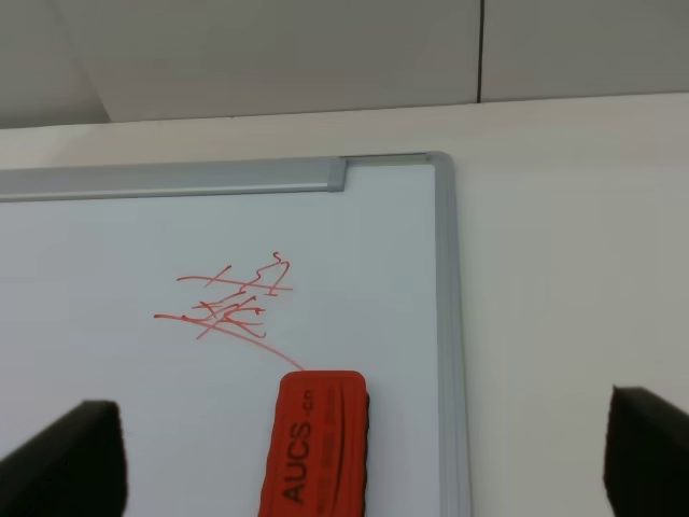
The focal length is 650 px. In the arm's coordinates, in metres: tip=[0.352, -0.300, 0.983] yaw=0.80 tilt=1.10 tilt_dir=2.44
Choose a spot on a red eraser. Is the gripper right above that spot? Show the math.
Red eraser: pixel (314, 442)
Where the gripper would land: below the image
Offset right in the image: about -0.056 m
Offset up in the image: about 0.113 m
Image right, in the arm's axes = (cos(yaw), sin(yaw)) = (cos(0.80), sin(0.80)) = (0.697, 0.717)
Image up, in the arm's axes = (-sin(yaw), cos(yaw)) = (-0.717, 0.697)
Move = offset right * image right + offset up * image up = -0.056 * (0.697, 0.717) + 0.113 * (-0.717, 0.697) = (-0.120, 0.039) m
New position = tip + move = (0.352, -0.300) + (-0.120, 0.039) = (0.232, -0.261) m
Distance to move = sqrt((-0.120)^2 + 0.039^2) = 0.126 m
Lined up (within 0.02 m)? 0.126 >= 0.02, so no
